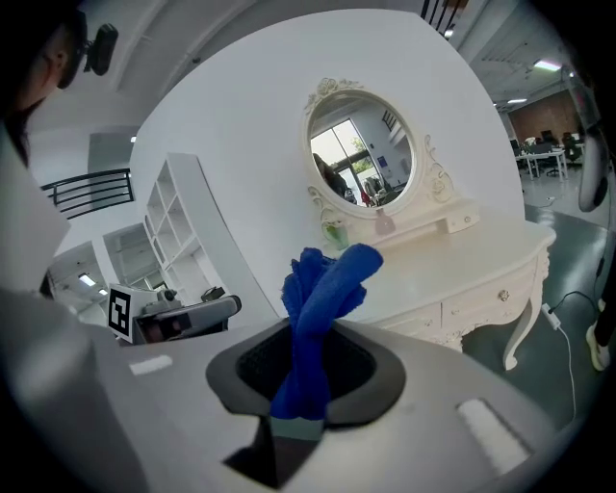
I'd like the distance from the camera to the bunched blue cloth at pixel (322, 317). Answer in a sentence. From the look of it, the bunched blue cloth at pixel (322, 317) is 8.6 centimetres from the camera.
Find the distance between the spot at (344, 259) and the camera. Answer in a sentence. The z-distance from the camera to the spot at (344, 259) is 9.7 centimetres.
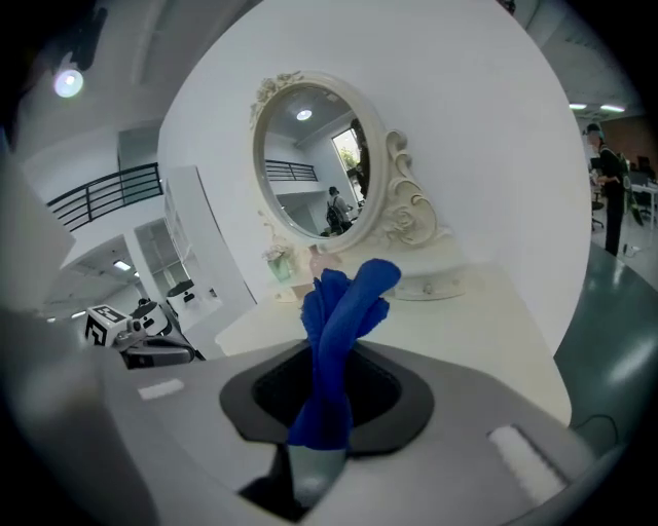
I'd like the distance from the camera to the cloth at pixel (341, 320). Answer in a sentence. From the look of it, the cloth at pixel (341, 320) is 8.8 centimetres from the camera.
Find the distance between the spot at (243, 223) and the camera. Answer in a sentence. The z-distance from the camera to the spot at (243, 223) is 82.3 centimetres.
